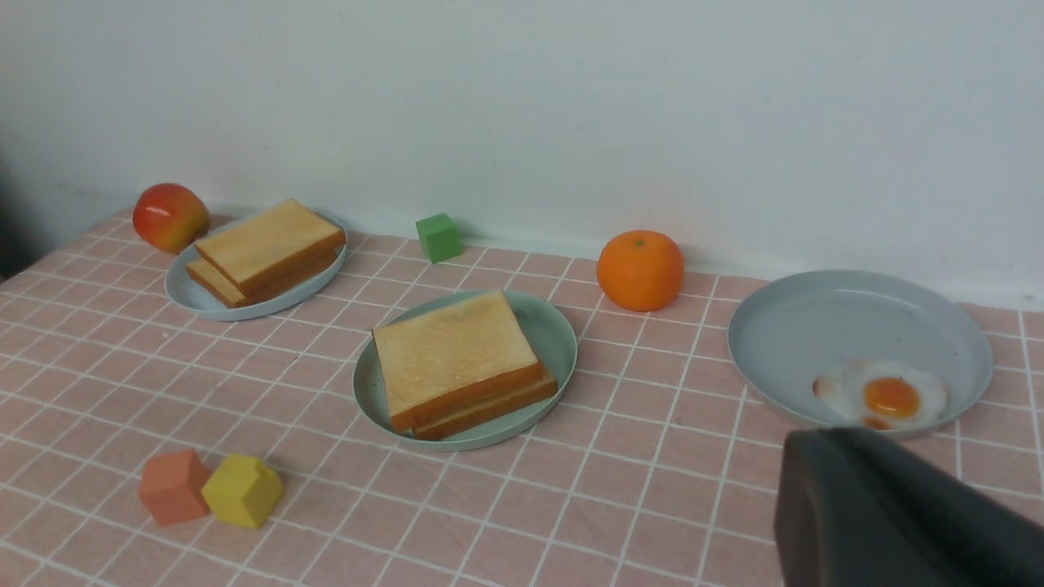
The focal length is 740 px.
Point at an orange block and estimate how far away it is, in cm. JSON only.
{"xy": [175, 475], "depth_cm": 53.0}
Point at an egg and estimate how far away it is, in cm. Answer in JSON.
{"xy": [890, 396], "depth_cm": 53.8}
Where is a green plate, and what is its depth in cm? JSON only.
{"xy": [545, 324], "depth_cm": 66.1}
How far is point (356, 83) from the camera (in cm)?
73.4
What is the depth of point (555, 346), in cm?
63.8
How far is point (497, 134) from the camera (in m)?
0.711
